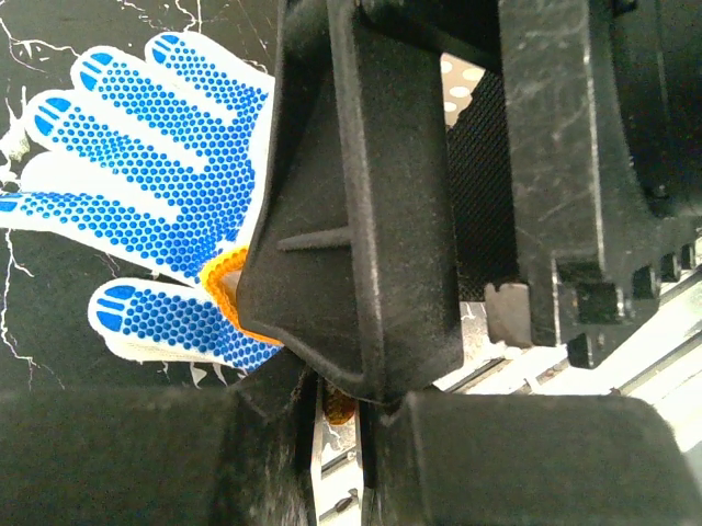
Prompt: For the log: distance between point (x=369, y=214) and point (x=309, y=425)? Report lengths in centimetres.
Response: 5.2

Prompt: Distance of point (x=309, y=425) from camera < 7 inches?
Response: yep

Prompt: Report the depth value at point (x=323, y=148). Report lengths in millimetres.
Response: 89

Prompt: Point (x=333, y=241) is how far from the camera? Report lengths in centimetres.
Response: 8.5

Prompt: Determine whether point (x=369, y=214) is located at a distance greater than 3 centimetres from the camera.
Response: yep

